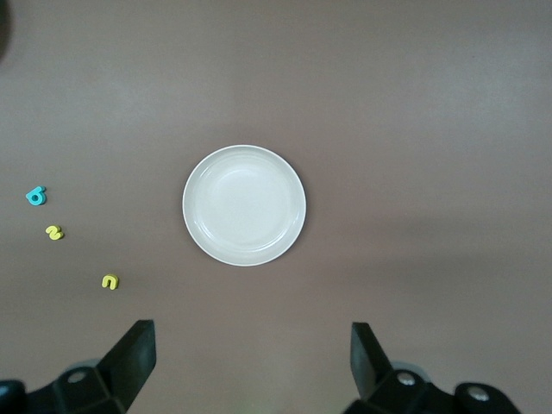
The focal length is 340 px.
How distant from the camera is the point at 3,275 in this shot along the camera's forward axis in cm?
58.9

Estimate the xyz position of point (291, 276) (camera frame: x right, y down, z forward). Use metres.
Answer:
(0.023, 0.119, 0.584)

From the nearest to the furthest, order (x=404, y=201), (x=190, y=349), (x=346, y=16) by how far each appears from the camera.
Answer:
1. (x=346, y=16)
2. (x=404, y=201)
3. (x=190, y=349)

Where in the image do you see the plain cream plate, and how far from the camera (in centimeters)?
[245, 204], 55.5 centimeters

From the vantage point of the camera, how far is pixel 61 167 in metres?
0.553

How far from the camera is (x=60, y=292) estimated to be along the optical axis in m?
0.595

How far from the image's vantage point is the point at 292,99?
52.9 cm

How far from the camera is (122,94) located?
1.740 feet

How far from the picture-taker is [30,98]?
533mm

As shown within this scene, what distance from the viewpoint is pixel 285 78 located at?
0.523 meters

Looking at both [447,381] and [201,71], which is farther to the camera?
[447,381]

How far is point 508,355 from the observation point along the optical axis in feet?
1.990

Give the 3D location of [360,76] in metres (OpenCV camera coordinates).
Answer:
(0.130, -0.207, 0.521)

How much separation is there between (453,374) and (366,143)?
460 millimetres

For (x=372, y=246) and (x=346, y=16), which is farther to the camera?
(x=372, y=246)

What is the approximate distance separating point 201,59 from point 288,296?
1.371 feet

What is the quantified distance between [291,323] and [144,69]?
49.4 centimetres

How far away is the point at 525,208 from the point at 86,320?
0.796 m
